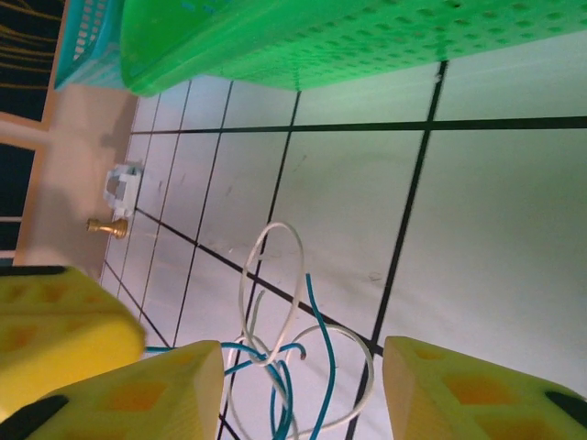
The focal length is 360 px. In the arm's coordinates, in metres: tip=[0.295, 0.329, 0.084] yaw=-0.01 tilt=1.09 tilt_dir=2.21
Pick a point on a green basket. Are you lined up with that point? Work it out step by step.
Green basket: at (296, 45)
Where the gripper would land if it went straight down: (444, 349)
Offset right in the image ≈ -0.002 m
Offset up in the image ≈ 0.104 m
Image right, in the arm's axes = (cos(yaw), sin(yaw)) = (cos(-0.01), sin(-0.01)) = (1.000, -0.010)
Image up, in the arm's axes = (-sin(yaw), cos(yaw)) = (0.010, 1.000)
Move = offset right · image right + offset up · image up = -0.002 · (1.000, -0.010) + 0.104 · (0.010, 1.000) = (-0.001, 0.104) m
Target = tip + move = (0.295, 0.329) + (-0.001, 0.104) = (0.294, 0.433) m
Distance to move = √((-0.001)² + 0.104²) = 0.104 m
Lined up (within 0.02 m)? 0.104 ≥ 0.02, so no
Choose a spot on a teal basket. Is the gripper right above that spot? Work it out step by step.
Teal basket: at (90, 48)
Where the gripper would land if it went straight down: (444, 349)
Offset right in the image ≈ -0.153 m
Offset up in the image ≈ 0.189 m
Image right, in the arm's axes = (cos(yaw), sin(yaw)) = (cos(-0.01), sin(-0.01)) = (1.000, -0.010)
Image up, in the arm's axes = (-sin(yaw), cos(yaw)) = (0.010, 1.000)
Move = offset right · image right + offset up · image up = -0.153 · (1.000, -0.010) + 0.189 · (0.010, 1.000) = (-0.151, 0.191) m
Target = tip + move = (0.295, 0.329) + (-0.151, 0.191) = (0.144, 0.520) m
Distance to move = √((-0.151)² + 0.191²) = 0.243 m
Lined up (within 0.02 m)? 0.243 ≥ 0.02, so no
